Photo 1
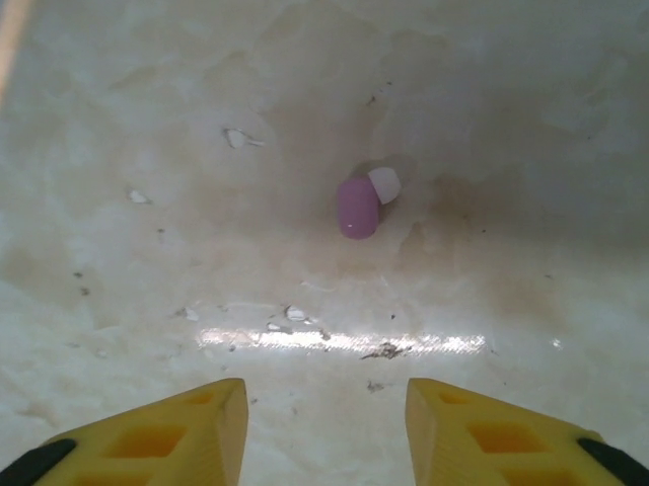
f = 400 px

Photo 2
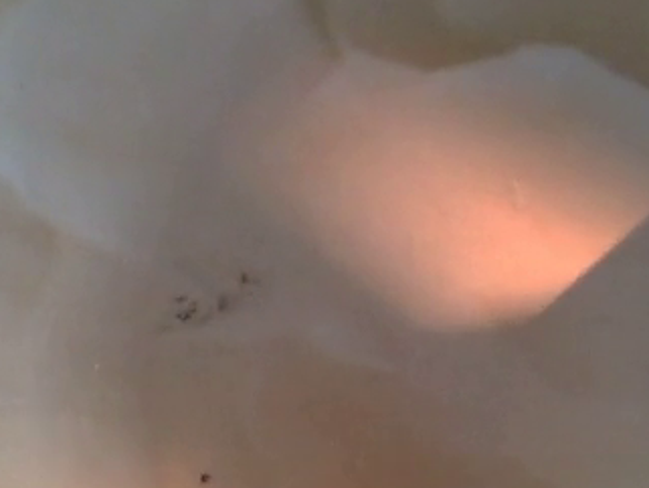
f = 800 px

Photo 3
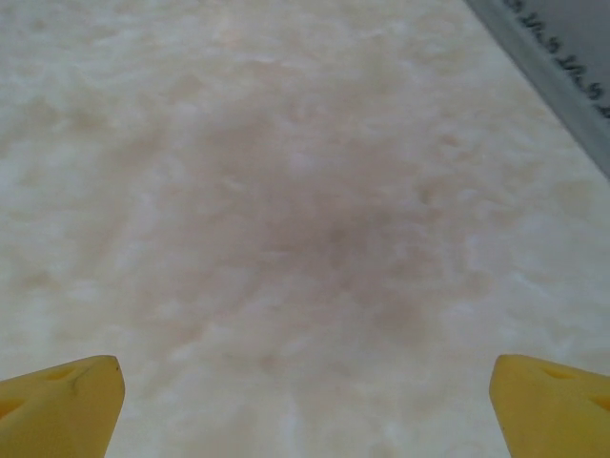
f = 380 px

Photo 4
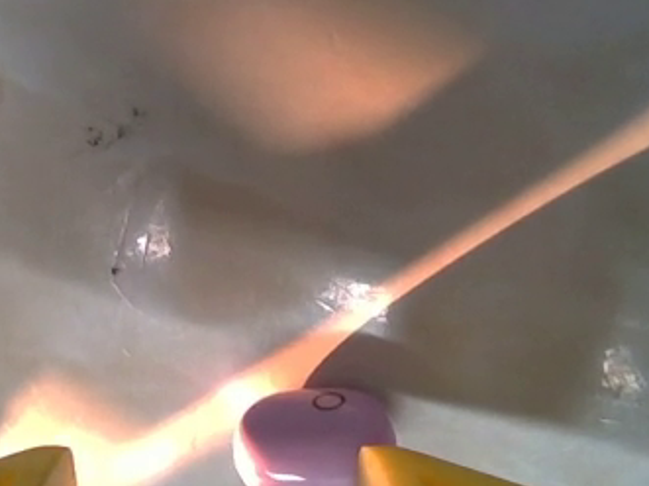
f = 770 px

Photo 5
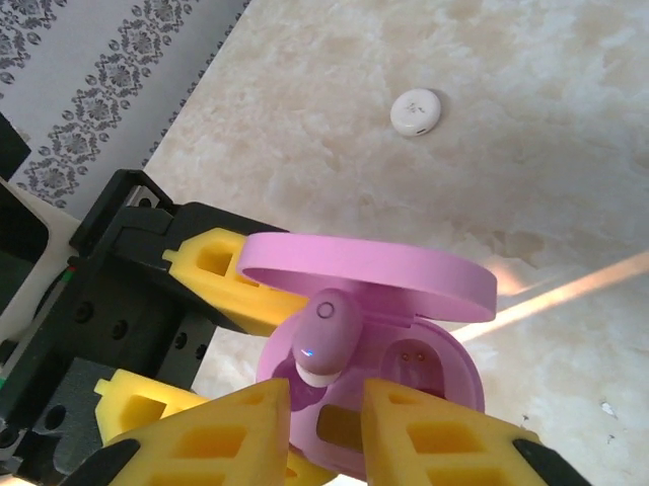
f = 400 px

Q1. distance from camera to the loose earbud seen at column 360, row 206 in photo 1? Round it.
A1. 5 inches

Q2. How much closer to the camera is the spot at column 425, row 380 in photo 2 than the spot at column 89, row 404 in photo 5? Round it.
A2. 1 inch

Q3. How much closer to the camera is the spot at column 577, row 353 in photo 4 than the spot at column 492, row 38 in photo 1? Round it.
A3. 1 inch

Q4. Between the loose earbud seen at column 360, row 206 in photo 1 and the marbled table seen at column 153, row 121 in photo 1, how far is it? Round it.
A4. 4 inches

